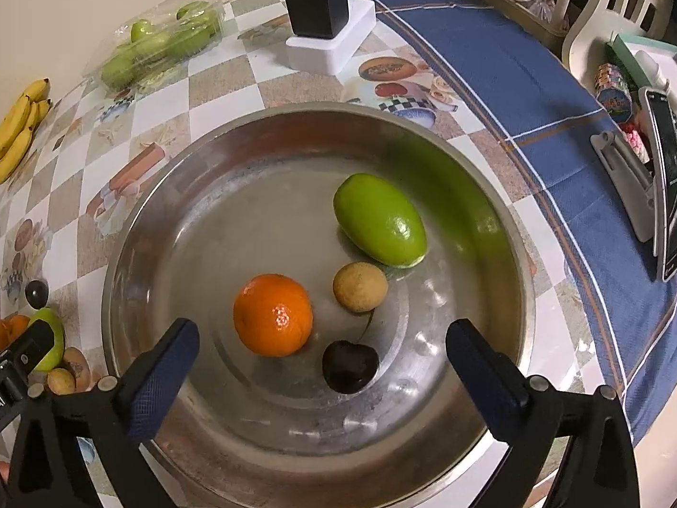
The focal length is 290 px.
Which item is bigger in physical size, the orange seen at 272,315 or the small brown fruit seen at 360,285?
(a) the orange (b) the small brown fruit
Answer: (a)
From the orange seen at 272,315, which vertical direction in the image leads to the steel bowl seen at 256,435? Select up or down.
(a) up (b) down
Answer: (b)
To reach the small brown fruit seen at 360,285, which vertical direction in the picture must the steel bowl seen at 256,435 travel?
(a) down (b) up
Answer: (b)
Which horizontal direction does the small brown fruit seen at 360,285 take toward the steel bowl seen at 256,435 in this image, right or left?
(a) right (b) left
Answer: (b)
